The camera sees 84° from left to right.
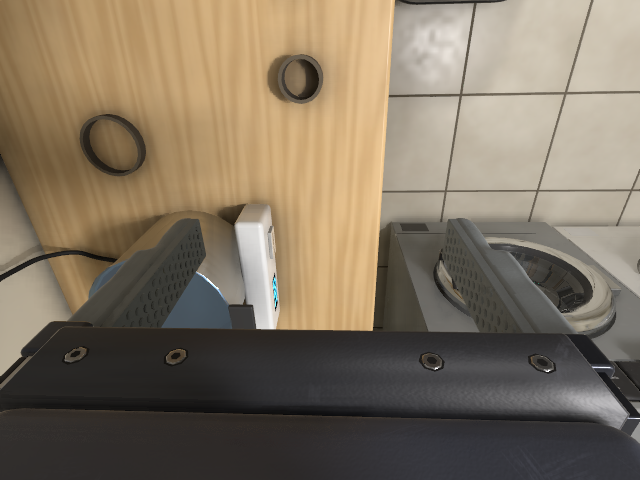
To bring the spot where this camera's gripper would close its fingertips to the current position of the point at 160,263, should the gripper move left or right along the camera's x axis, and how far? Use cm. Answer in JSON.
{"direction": "left", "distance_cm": 5.8}

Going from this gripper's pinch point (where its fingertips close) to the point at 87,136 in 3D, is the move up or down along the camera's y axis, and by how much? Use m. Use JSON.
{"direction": "up", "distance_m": 0.117}

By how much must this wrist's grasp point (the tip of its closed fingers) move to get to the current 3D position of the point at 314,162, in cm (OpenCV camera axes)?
(-0.7, -8.9, 25.1)

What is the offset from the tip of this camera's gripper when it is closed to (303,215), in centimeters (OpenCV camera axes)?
(-2.2, -3.0, 28.4)

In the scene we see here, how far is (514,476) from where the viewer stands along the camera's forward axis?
49mm

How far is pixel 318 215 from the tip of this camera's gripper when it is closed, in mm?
284

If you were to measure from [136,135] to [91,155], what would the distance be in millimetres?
64

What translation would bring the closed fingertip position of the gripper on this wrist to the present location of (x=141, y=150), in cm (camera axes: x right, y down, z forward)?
(-20.5, -10.1, 24.1)

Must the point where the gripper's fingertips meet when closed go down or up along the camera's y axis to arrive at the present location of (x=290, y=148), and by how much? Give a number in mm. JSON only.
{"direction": "up", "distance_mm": 104}

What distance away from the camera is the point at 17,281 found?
0.453 m

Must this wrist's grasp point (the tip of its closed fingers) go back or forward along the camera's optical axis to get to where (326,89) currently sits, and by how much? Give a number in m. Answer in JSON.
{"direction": "forward", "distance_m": 0.213}

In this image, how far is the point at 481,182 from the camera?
1343 millimetres

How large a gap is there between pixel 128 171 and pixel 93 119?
63 millimetres

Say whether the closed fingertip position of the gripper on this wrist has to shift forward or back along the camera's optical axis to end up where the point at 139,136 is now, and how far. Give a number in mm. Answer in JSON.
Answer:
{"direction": "forward", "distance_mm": 239}

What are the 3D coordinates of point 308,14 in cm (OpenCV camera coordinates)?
(-1.1, -21.9, 34.5)

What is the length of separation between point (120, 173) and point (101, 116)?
64 mm

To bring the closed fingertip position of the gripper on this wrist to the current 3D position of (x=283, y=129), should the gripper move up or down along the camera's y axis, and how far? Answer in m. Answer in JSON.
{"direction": "up", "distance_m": 0.123}

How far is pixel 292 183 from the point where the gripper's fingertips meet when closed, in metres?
0.274

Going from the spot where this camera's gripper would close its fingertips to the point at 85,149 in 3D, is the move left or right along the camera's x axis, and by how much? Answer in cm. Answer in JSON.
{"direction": "left", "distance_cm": 26.9}

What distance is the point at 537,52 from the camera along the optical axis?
3.720 ft
